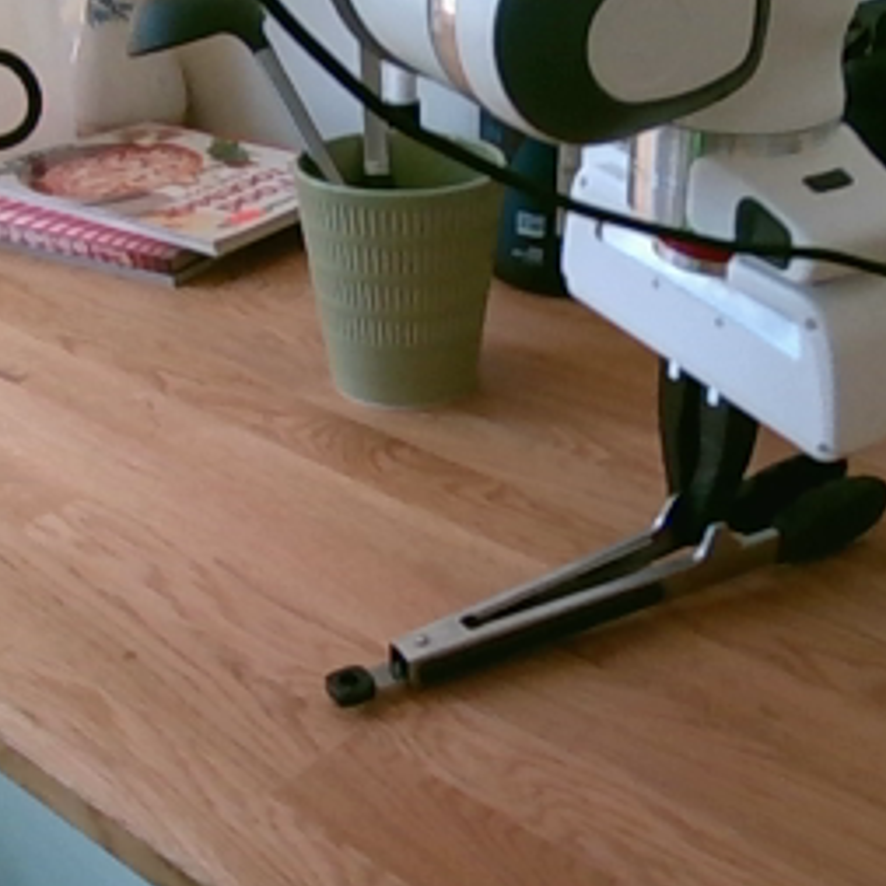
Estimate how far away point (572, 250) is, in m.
0.686
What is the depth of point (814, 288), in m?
0.536
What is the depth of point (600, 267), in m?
0.670
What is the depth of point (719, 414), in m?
0.633
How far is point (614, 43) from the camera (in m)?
0.470
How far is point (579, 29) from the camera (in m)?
0.463
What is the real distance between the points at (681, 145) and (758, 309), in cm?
7.7
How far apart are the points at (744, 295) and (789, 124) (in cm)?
7.6
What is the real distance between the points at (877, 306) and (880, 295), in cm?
0.5
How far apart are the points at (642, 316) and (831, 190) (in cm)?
13.0
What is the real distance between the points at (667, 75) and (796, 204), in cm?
8.2
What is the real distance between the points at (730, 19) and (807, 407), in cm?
16.1
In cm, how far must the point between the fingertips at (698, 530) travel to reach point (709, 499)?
3.4
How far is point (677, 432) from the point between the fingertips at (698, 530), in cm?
5.9
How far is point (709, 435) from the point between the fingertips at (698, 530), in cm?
6.9
